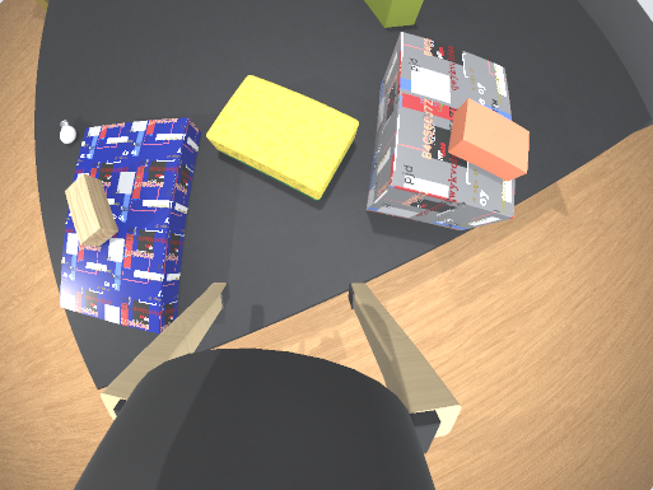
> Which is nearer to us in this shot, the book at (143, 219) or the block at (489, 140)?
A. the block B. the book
A
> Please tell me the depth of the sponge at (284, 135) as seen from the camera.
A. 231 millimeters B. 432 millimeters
A
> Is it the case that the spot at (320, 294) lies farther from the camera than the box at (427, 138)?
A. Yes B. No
A
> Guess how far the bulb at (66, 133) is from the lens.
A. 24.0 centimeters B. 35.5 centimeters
A
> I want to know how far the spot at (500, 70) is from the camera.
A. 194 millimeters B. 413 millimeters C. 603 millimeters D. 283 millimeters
A
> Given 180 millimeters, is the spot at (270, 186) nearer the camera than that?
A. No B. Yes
A
